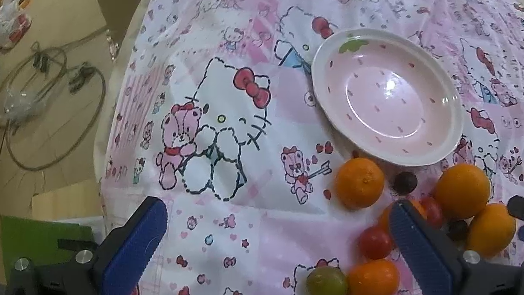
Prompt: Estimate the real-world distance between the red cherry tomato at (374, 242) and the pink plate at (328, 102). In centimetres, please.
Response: 14.3 centimetres

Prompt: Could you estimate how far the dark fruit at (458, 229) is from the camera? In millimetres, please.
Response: 211 millimetres

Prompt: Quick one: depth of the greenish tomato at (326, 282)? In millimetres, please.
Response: 167 millimetres

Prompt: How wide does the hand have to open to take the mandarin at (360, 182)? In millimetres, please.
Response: 46 millimetres

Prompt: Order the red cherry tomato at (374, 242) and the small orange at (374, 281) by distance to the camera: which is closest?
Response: the small orange

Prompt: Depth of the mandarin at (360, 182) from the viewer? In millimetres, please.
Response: 209 millimetres

